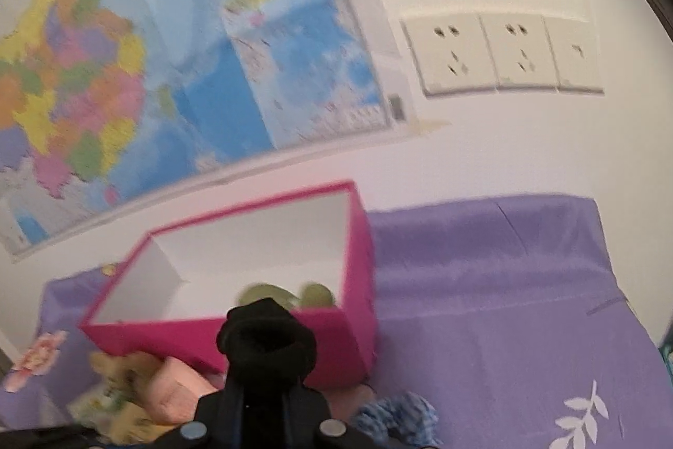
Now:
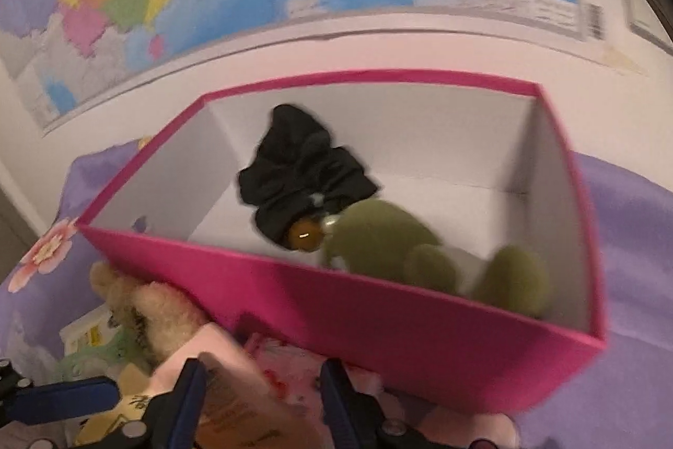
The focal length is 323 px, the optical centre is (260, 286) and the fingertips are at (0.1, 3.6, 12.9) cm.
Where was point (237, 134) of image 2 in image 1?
[174, 256]
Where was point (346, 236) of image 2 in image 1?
[246, 304]
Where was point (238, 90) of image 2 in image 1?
[172, 227]
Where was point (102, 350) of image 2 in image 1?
[105, 407]
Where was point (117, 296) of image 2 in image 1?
[114, 369]
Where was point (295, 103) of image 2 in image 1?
[209, 231]
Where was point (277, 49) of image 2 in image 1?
[193, 194]
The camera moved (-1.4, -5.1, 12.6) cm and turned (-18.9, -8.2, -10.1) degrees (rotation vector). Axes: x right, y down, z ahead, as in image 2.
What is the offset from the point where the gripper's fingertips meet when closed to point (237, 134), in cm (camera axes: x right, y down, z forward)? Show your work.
In image 1: (174, 256)
Lens distortion: small
With the camera's turn undone = (174, 256) rotated by (18.9, 8.2, 10.1) degrees = (233, 132)
Shift in x = 233 - 237 = -4 px, too small to triangulate
Estimated depth ~ 29.1 cm
Right of the camera ~ -2.3 cm
Down from the camera ~ -15.0 cm
Offset = (right, down, depth) - fingertips = (-2.3, -15.0, 29.1) - (0.1, 3.6, 12.9) = (-2.4, -18.6, 16.2) cm
Between the fingers? no
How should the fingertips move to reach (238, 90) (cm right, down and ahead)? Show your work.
In image 1: (172, 227)
Lens distortion: too large to triangulate
Estimated depth ~ 24.2 cm
Right of the camera ~ -1.9 cm
Down from the camera ~ -17.0 cm
Offset = (right, down, depth) - fingertips = (-1.9, -17.0, 24.2) - (0.1, 3.6, 12.9) = (-2.0, -20.6, 11.3) cm
Between the fingers? no
